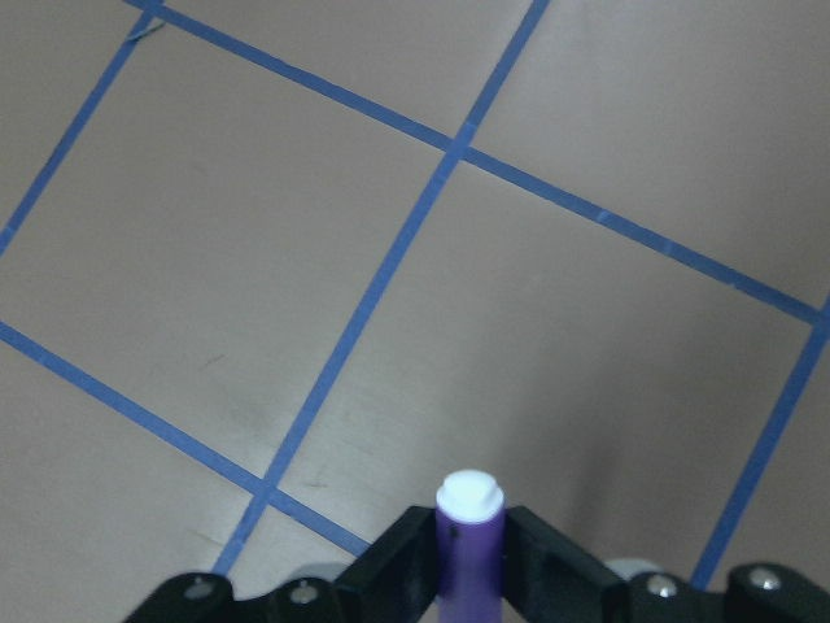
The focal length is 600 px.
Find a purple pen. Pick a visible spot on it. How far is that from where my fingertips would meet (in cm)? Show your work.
Where the fingertips would meet: pixel (465, 529), depth ≈ 16.0 cm
Purple pen: pixel (471, 499), depth ≈ 13.7 cm
Ahead = object depth - fingertip depth = 13.7 - 16.0 = -2.3 cm
Right of the fingertips ≈ 0.0 cm
Down from the fingertips ≈ -1.5 cm
Straight-line distance = √(ahead² + right² + down²) = √((-2.3)² + 0.0² + (-1.5)²) = 2.7 cm
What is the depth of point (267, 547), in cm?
35.4
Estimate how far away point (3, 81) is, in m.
0.422
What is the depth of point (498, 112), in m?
0.382
